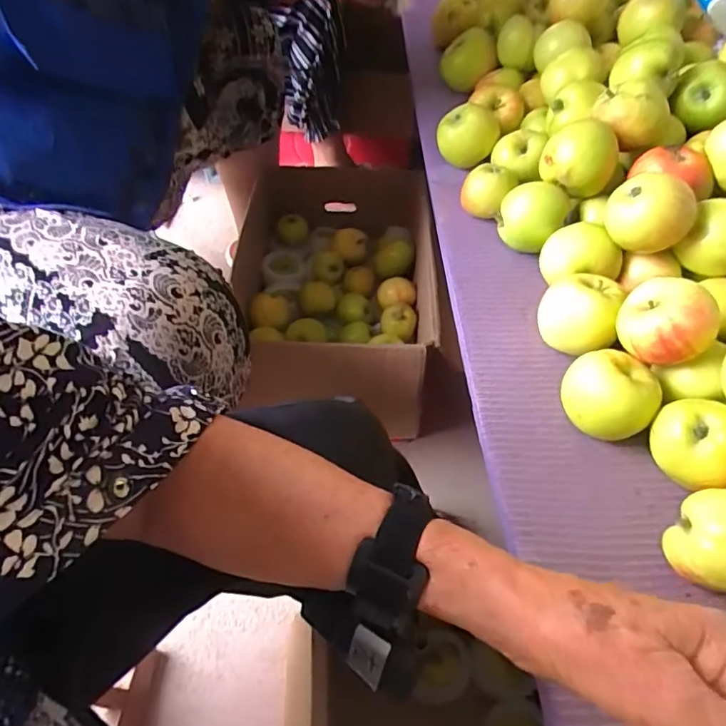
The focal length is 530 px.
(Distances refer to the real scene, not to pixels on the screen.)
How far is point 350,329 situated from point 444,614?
62.6 cm

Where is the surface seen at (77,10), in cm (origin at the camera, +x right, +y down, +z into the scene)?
(-26.4, -32.7, 49.5)

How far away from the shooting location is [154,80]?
546 mm

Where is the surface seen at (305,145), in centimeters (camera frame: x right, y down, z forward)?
(-13.1, -49.6, 122.2)

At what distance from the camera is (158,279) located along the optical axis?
1.468 ft

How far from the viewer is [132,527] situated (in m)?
0.305

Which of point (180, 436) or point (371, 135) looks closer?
point (180, 436)

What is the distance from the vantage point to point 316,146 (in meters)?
1.193

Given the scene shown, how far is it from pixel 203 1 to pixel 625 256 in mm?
592

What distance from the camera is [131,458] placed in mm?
264

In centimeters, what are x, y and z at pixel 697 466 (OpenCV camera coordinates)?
(22.0, 6.8, 35.2)

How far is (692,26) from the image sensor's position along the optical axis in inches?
24.81

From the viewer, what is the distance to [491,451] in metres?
0.401

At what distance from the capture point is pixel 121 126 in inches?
22.61

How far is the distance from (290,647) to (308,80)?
99.4cm

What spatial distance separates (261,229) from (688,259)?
70.9cm

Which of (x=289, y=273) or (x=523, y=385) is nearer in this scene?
(x=523, y=385)

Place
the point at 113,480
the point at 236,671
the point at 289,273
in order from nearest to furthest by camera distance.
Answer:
the point at 113,480 < the point at 236,671 < the point at 289,273

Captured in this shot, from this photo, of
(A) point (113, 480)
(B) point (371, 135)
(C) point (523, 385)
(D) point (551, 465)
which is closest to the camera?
(A) point (113, 480)

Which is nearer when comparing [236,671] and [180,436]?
[180,436]

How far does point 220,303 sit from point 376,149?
896 mm

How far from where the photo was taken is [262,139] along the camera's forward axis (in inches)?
34.60

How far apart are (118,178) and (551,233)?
0.481 m
